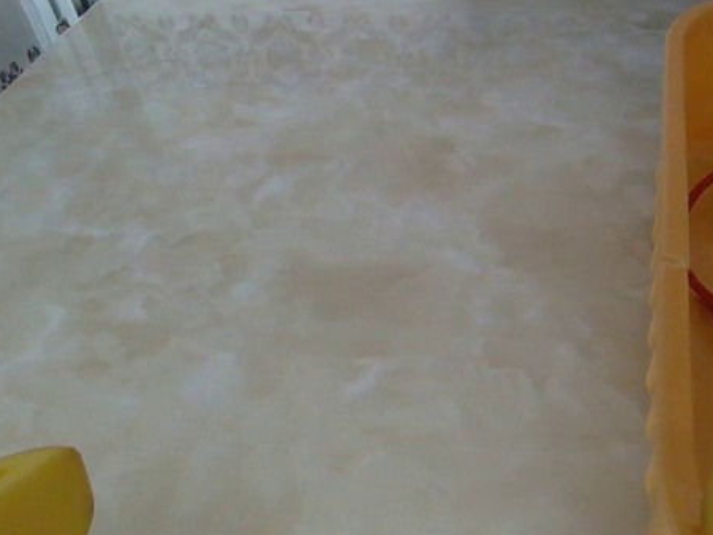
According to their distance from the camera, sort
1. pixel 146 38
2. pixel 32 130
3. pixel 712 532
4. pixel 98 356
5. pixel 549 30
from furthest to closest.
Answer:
1. pixel 146 38
2. pixel 549 30
3. pixel 32 130
4. pixel 98 356
5. pixel 712 532

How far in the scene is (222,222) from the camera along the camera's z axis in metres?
0.26

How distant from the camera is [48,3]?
44.7 centimetres

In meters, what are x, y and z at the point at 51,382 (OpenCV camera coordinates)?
(-0.100, 0.037, 0.208)

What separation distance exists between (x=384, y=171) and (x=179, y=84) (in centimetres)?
13.9

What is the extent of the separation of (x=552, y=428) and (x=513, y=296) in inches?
1.99

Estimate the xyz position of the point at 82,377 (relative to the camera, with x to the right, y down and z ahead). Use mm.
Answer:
(-89, 36, 208)

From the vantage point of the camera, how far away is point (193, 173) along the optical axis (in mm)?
280

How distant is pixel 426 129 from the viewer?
0.29 metres

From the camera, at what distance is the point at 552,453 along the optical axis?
0.17 metres

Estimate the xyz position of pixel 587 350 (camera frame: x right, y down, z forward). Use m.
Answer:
(0.074, 0.027, 0.196)

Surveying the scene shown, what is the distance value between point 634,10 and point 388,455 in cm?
30.9

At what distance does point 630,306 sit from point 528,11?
225 mm

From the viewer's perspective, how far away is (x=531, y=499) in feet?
0.54

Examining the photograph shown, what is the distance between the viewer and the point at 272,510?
0.17 meters

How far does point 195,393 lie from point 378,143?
5.55 inches

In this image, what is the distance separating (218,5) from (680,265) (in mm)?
355

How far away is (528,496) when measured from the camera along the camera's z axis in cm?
16.6

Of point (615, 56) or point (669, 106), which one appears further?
point (615, 56)

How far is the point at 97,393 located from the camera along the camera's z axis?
20.3 cm

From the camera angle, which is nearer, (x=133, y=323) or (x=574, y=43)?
(x=133, y=323)

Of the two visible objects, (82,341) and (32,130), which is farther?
(32,130)

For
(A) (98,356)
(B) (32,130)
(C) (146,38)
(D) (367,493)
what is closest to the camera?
(D) (367,493)
